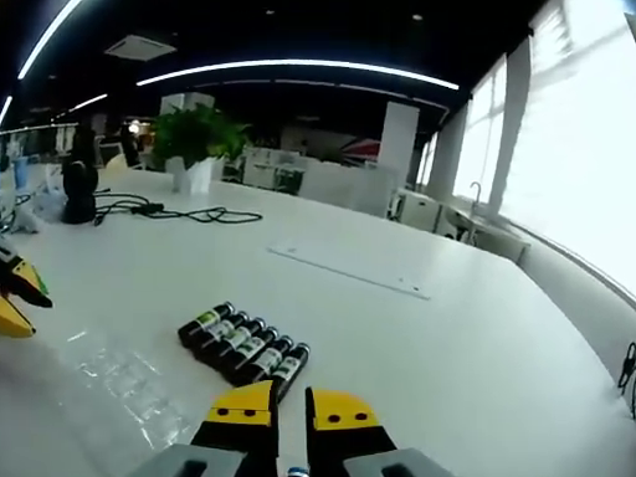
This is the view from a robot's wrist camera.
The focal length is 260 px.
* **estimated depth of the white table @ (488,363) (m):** 0.251
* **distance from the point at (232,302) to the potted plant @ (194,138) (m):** 0.643
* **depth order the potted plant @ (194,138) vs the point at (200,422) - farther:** potted plant @ (194,138)
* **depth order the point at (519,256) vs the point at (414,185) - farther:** point at (414,185)
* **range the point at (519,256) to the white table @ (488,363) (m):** 1.488
